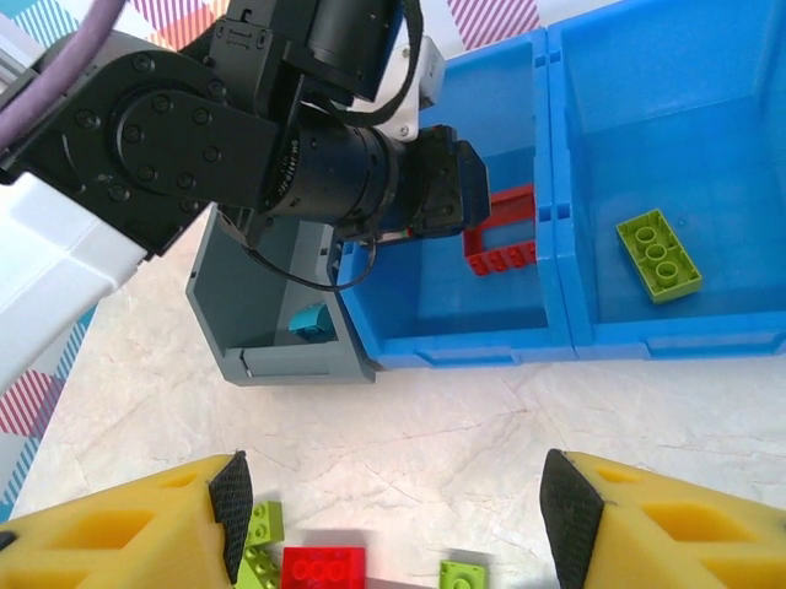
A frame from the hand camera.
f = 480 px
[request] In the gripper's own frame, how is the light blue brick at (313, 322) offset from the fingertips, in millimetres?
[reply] left 71 mm, then down 146 mm, then forward 322 mm
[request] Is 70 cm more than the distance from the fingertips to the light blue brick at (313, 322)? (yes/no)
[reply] yes
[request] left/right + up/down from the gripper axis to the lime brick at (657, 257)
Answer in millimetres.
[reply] right 192 mm, then down 55 mm
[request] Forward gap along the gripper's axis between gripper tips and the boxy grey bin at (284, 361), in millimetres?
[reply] 280 mm
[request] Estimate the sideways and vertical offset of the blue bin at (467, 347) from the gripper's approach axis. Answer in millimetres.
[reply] right 54 mm, then down 112 mm
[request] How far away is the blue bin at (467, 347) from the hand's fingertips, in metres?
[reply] 0.256 m
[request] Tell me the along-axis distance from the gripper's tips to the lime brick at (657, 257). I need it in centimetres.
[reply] 25.6 cm
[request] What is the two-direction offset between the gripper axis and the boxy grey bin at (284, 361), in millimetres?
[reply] left 92 mm, then down 162 mm
